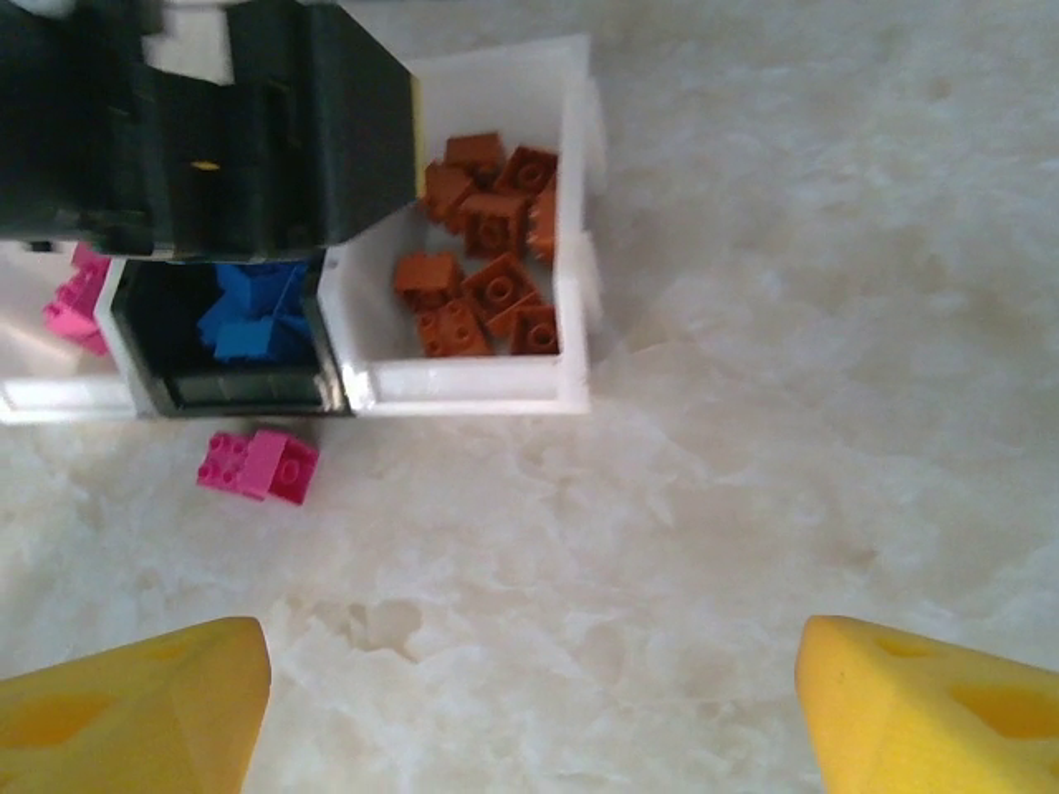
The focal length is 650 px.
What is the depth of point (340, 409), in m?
0.326
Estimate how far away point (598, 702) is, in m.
0.281
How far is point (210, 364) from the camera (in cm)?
37.3
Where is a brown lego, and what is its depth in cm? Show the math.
Position in the image: (498, 290)
Edge pixels: (477, 313), (530, 278)
Size in the image = sqrt((530 - 477)^2 + (313 - 278)^2) = 64 px
Real size: about 3.3 cm
Distance = focal length * real size / size in the image = 650 * 3.3 / 64 = 33.5 cm
